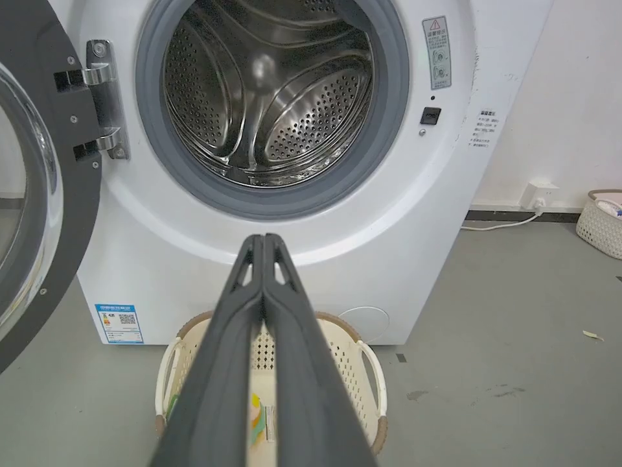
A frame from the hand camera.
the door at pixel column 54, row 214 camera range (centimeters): 24.9
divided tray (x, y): no divided tray visible
